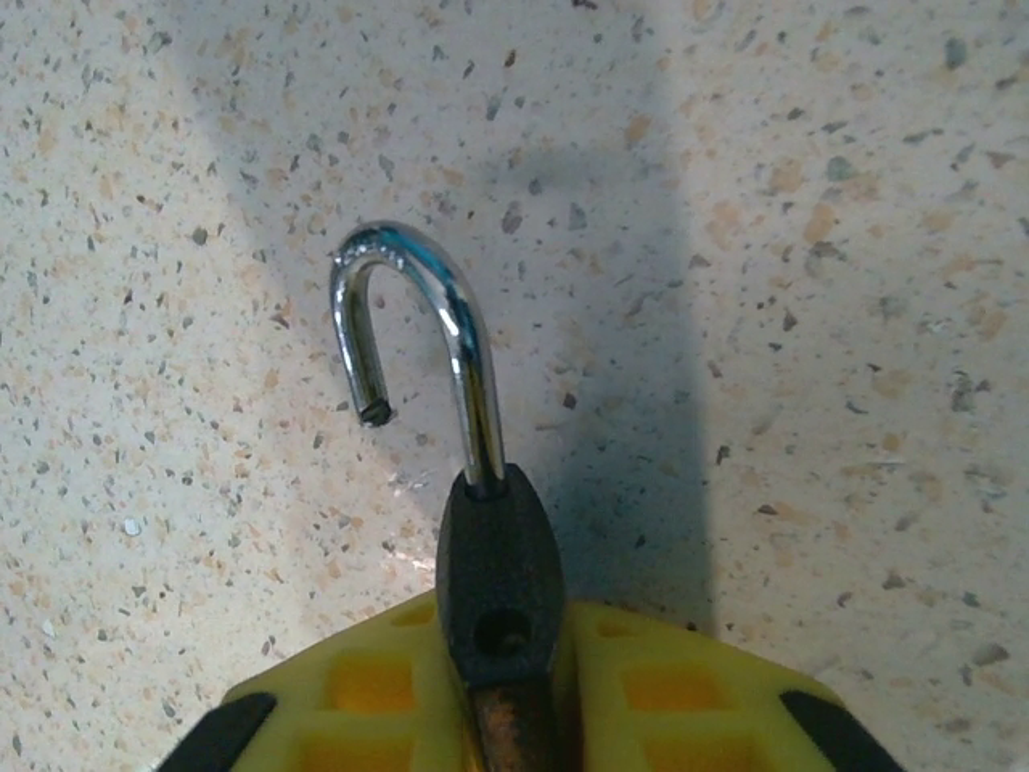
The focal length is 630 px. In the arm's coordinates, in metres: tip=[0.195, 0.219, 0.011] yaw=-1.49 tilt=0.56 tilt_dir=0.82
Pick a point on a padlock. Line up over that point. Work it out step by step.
Padlock: at (502, 579)
Going straight down, the gripper lands at: (533, 618)
Gap right in the image: about 0.006 m (measured parallel to the ground, though from here the point appears left of the landing spot)
Gap up in the image: about 0.016 m
Image right, in the arm's axes = (cos(yaw), sin(yaw)) = (cos(-1.49), sin(-1.49)) = (0.081, -0.997)
Image up, in the arm's axes = (-sin(yaw), cos(yaw)) = (0.997, 0.081)
Move = gap right * image right + gap up * image up = 0.006 * (0.081, -0.997) + 0.016 * (0.997, 0.081) = (0.016, -0.005) m
Target = tip + move = (0.195, 0.219) + (0.016, -0.005) = (0.211, 0.214) m
Length of the move = sqrt(0.016^2 + (-0.005)^2) = 0.017 m
Lined up already (within 0.02 m)? 0.017 < 0.02, so yes
